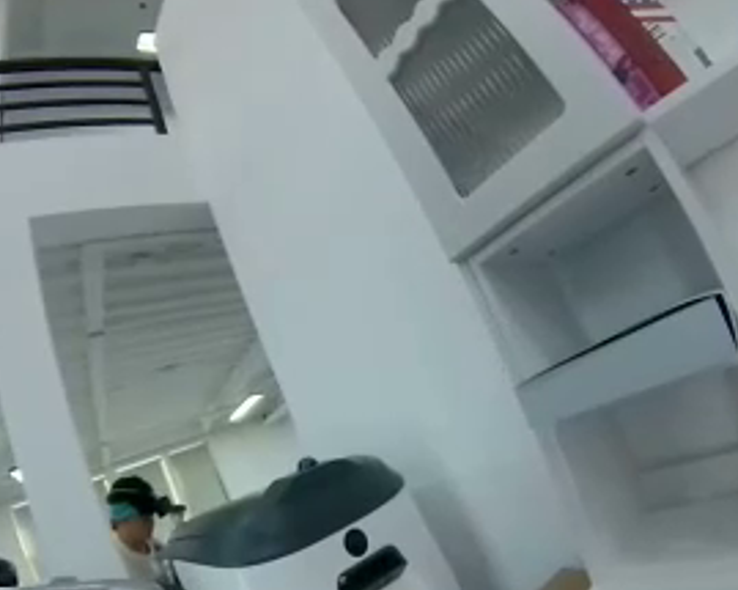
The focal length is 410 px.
- In this picture, how far from the camera is the surface at (670, 448), in centimeters?
- 55.7 cm
- Can you estimate how far the surface at (448, 237) is from the surface at (401, 144), in centimeters?
- 16.8 cm
- What distance separates the surface at (720, 487) from the surface at (525, 80), in centimeters?
- 64.9 cm
- Check the photo: how much farther is the surface at (401, 144) than the surface at (522, 102), in centimeters?
- 14.6 cm
- What is the depth value of the surface at (525, 80), in centimeters?
- 49.2 cm
